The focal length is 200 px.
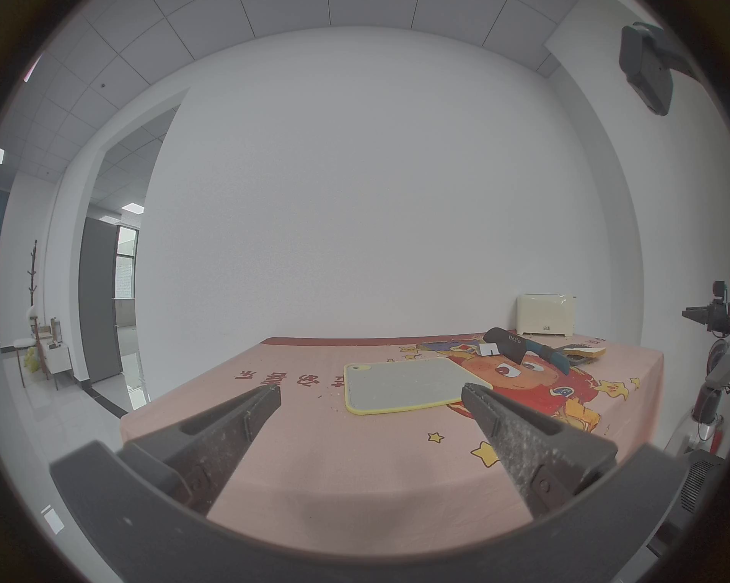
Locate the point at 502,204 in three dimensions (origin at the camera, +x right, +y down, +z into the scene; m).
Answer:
(0.616, -0.390, 0.743)

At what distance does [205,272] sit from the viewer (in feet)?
2.278

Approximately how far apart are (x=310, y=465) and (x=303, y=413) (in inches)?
4.03

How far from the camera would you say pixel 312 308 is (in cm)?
72.0

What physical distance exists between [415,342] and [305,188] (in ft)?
2.296

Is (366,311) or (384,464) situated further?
(366,311)

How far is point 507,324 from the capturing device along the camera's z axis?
750 mm

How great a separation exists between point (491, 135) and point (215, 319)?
1.510m

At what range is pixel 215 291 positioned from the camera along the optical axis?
2.286ft

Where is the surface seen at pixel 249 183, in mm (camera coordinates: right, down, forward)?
(-476, -445, 689)

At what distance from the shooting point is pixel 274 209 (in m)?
0.699

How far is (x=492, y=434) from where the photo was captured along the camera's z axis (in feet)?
0.218

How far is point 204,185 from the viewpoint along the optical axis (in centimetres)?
68.7

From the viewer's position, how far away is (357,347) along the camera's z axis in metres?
0.618

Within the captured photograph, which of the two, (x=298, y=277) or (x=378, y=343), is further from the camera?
(x=298, y=277)

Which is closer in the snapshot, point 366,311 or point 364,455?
point 364,455

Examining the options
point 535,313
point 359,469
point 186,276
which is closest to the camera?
point 359,469

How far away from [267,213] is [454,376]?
806mm

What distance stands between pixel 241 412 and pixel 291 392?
0.290 metres

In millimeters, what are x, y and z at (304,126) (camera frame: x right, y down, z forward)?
(-262, -712, 688)

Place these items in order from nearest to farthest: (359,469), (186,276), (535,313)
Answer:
(359,469) → (535,313) → (186,276)

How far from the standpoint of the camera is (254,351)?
0.526 m

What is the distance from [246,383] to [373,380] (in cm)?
24.9
